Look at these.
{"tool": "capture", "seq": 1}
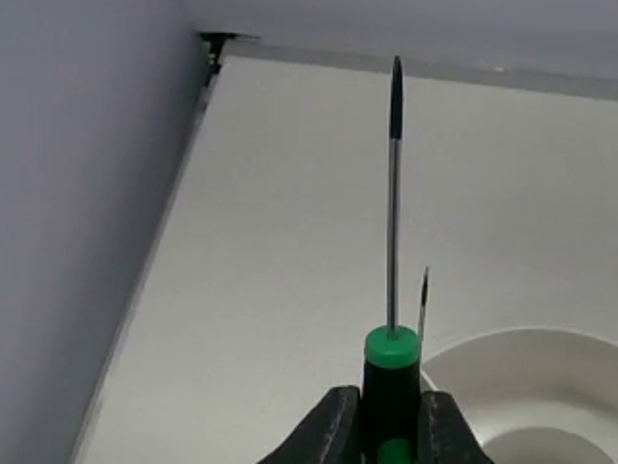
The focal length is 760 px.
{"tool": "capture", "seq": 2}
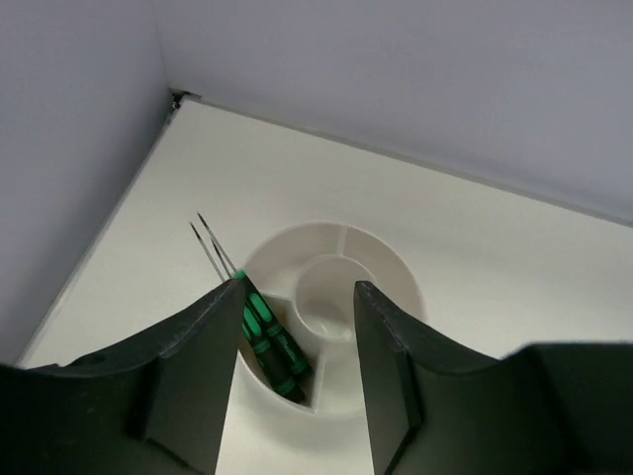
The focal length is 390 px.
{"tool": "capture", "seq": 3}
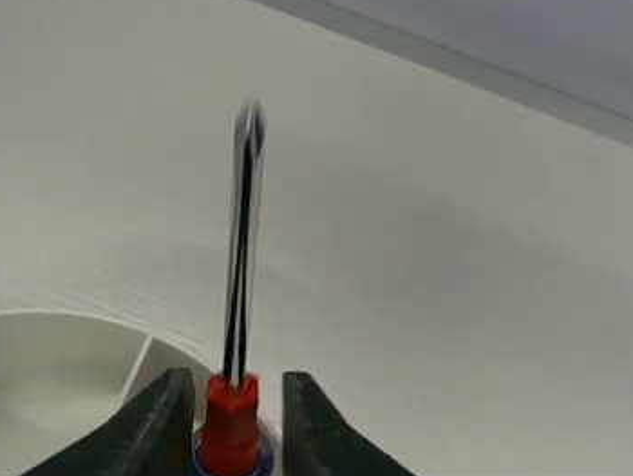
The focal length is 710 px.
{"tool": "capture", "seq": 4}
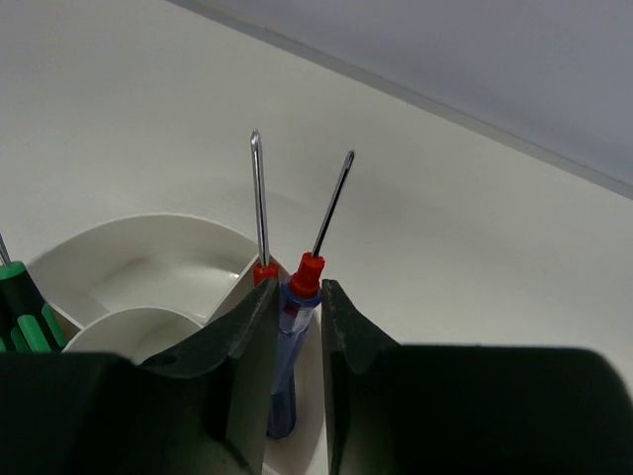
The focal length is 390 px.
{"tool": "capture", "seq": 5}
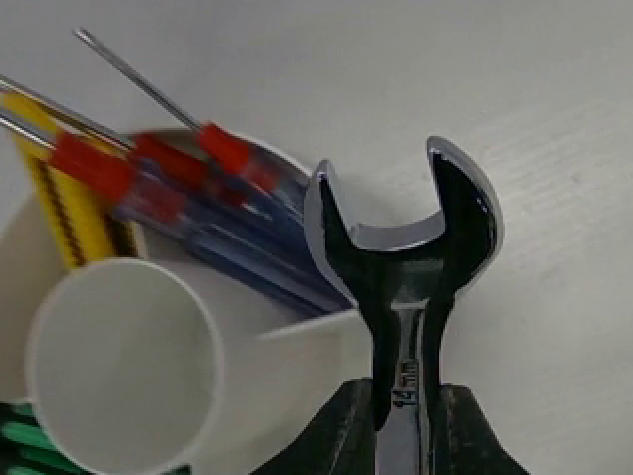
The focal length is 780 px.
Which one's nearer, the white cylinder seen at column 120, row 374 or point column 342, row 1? The white cylinder seen at column 120, row 374.
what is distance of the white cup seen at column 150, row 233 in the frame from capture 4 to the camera It's about 20 centimeters away.
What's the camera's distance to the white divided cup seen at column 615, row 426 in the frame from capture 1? Looks like 31 centimeters.
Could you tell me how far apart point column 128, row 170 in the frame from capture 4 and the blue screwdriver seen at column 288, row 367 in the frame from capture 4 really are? I'd say 19 centimeters.
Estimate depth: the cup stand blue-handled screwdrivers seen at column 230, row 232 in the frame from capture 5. It's about 24 centimeters away.
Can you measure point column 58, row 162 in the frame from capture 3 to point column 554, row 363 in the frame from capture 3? Around 22 centimeters, point to point.
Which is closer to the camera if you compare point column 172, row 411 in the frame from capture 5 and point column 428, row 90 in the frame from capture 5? Should be point column 172, row 411 in the frame from capture 5.
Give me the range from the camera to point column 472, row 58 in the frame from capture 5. Around 32 centimeters.
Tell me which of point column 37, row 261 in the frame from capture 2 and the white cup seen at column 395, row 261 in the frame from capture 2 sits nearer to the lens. Looks like the white cup seen at column 395, row 261 in the frame from capture 2.
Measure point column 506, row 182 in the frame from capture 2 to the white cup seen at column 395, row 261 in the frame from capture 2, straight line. My estimate is 28 centimeters.
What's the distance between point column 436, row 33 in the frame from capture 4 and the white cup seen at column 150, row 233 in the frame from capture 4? I get 24 centimeters.
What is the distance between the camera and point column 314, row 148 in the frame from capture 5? I'd say 34 centimeters.
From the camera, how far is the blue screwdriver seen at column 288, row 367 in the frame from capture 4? Somewhere near 18 centimeters.
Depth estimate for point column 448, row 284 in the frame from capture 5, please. The depth is 12 centimeters.
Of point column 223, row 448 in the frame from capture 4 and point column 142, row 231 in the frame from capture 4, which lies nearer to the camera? Should be point column 223, row 448 in the frame from capture 4.
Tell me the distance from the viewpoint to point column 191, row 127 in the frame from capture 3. I'd estimate 31 centimeters.
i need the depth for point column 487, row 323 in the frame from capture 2 I'd estimate 40 centimeters.
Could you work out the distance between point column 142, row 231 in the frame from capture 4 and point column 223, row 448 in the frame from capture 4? Approximately 15 centimeters.
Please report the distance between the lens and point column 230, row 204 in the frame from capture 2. Estimated at 43 centimeters.
